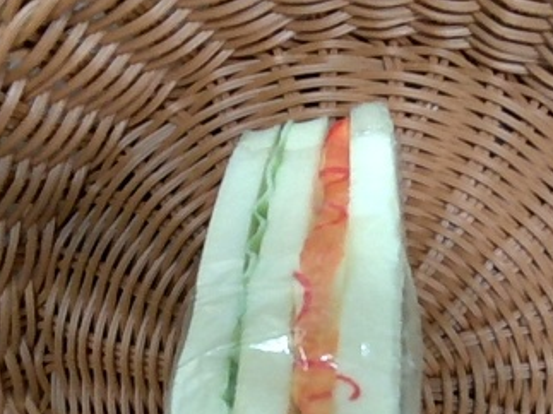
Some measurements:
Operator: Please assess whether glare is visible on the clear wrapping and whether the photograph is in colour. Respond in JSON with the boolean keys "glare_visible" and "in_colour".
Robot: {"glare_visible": true, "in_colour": true}
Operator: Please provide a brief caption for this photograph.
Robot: Wrapped sandwich in a wicker basket
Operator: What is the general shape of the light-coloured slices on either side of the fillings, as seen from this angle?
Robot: They appear as long, narrow strips.
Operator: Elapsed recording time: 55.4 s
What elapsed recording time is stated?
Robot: 55.4 s
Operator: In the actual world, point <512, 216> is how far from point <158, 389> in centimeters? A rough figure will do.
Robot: 13 cm.
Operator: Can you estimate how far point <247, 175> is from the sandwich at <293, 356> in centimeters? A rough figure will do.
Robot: 6 cm.
